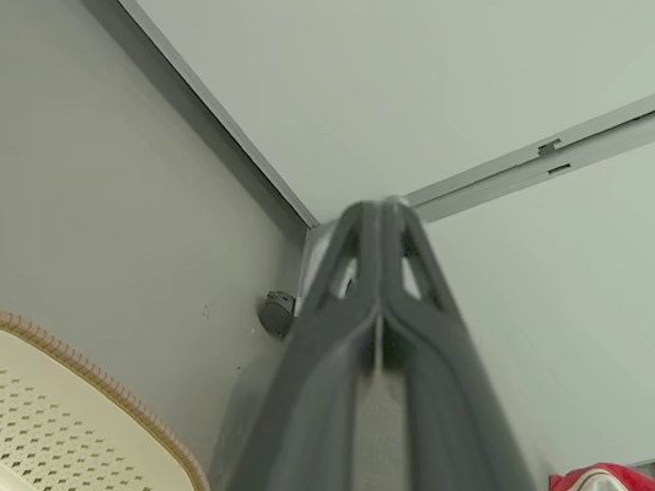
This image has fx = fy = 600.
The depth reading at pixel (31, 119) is 27.1 inches.
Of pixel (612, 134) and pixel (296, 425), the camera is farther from pixel (612, 134).
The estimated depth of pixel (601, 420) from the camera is 53.9 inches.
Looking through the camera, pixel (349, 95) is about 33.5 inches away.
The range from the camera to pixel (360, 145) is 35.8 inches.
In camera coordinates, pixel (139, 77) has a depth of 34.3 inches.
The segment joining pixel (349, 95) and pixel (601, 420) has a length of 39.3 inches.
